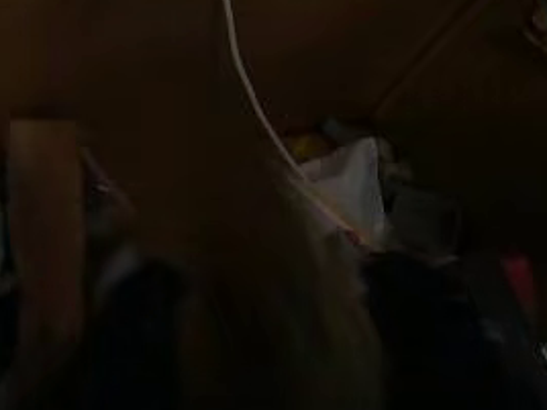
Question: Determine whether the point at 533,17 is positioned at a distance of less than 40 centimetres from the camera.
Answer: No

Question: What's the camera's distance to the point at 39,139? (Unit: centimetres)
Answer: Roughly 40 centimetres from the viewpoint.

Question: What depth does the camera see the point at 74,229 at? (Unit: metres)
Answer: I'd say 0.40 metres.

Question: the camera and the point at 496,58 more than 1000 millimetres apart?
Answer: No

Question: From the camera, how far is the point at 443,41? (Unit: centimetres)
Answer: Close to 52 centimetres.

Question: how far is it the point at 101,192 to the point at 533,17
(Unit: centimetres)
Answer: Just about 26 centimetres.

